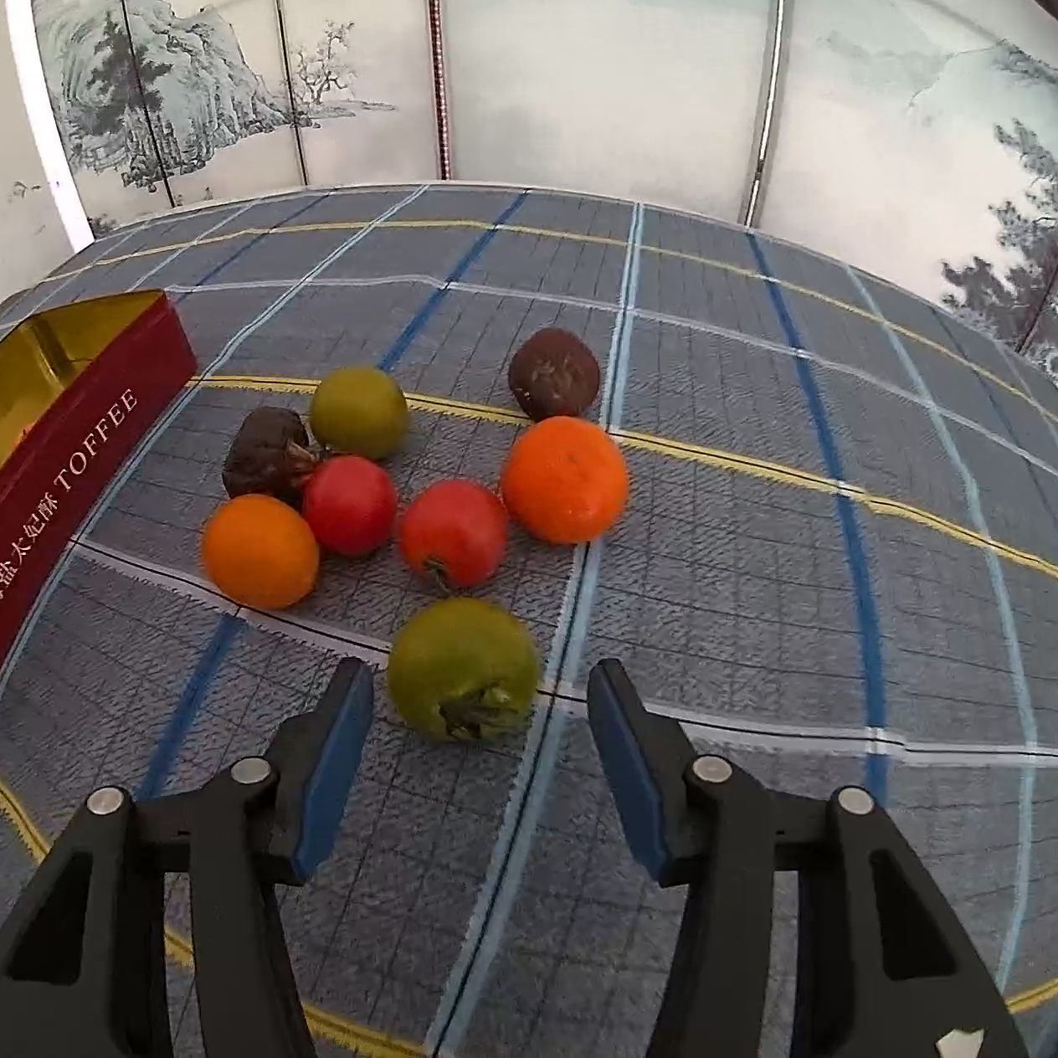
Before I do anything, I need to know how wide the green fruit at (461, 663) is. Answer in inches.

1.4 in.

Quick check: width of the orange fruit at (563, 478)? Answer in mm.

39 mm.

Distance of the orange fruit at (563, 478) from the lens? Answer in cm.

14.7 cm.

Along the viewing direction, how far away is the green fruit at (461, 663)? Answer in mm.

109 mm.

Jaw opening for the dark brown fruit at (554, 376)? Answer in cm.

3.5 cm.

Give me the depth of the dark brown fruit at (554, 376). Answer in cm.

18.6 cm.

